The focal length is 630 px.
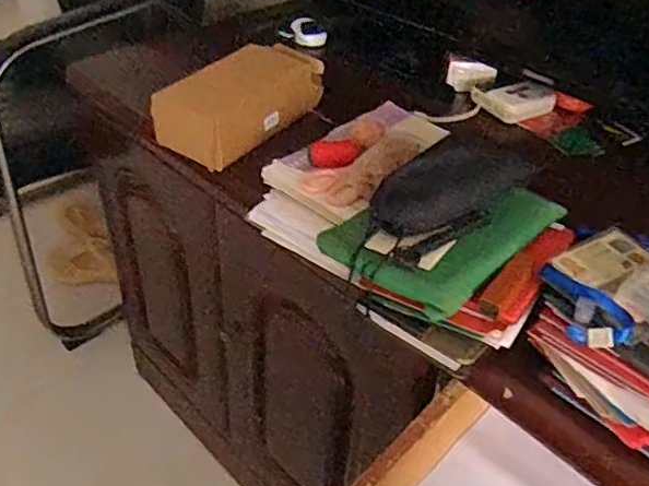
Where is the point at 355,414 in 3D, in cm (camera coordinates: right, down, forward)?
(3.5, 19.3, 70.8)

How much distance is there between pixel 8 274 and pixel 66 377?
25.5 centimetres

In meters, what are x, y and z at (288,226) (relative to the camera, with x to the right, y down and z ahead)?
(-0.035, -0.016, 0.614)

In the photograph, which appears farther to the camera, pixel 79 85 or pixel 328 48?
pixel 79 85

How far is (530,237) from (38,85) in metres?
0.93

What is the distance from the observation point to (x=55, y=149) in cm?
116.6

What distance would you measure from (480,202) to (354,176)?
0.14 meters

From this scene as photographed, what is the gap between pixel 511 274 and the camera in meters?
0.48

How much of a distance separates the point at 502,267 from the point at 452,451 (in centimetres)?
22.2

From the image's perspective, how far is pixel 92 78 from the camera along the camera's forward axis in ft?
3.69

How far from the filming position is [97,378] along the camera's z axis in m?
1.37

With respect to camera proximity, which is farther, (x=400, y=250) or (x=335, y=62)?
(x=335, y=62)

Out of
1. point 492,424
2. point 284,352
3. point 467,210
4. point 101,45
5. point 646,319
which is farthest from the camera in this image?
point 101,45

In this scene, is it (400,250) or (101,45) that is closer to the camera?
(400,250)

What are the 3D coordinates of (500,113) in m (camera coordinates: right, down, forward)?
(0.221, -0.163, 0.796)

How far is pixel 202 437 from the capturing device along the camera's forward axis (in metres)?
1.11

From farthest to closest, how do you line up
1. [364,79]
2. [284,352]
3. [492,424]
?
1. [364,79]
2. [284,352]
3. [492,424]

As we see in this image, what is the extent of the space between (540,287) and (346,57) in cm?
58.5

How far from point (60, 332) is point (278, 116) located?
843 millimetres

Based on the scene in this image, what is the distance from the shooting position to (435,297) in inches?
18.35

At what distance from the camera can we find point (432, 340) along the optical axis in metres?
0.48

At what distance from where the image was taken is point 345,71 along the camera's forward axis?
961 mm

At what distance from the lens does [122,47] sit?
3.697 feet
